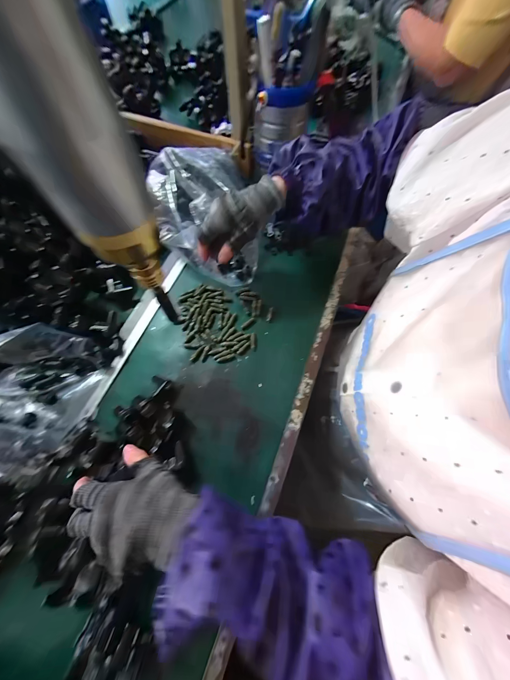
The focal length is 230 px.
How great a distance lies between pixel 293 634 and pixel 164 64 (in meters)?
1.160

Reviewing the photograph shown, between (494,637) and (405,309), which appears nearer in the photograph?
(494,637)

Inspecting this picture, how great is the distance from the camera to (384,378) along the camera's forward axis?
236 mm

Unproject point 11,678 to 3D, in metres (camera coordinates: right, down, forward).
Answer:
(-0.265, 0.369, 0.249)

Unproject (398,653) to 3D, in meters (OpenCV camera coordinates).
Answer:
(0.095, 0.209, 0.153)

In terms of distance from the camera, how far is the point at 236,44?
1.065 feet

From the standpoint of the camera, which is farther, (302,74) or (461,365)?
(302,74)

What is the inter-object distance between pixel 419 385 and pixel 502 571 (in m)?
0.117

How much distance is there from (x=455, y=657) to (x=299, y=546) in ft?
0.367

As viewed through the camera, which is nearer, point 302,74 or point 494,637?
point 494,637

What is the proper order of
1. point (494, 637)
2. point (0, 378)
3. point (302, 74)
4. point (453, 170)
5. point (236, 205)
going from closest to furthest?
point (494, 637) < point (453, 170) < point (236, 205) < point (0, 378) < point (302, 74)

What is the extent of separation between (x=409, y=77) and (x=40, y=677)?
135.8cm

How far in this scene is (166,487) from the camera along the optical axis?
21.2cm

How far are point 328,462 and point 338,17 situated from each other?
4.091ft

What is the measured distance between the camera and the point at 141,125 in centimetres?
48.7

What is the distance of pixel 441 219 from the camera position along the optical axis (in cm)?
20.8

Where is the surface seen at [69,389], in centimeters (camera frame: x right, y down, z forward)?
(-27.3, 7.3, 33.8)

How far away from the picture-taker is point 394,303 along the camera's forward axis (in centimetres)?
25.5

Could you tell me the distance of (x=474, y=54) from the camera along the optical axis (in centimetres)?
53.9

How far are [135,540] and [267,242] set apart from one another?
45.3 centimetres

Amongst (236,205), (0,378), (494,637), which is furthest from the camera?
(0,378)

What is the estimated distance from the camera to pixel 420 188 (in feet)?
0.768

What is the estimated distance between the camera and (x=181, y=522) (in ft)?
0.620
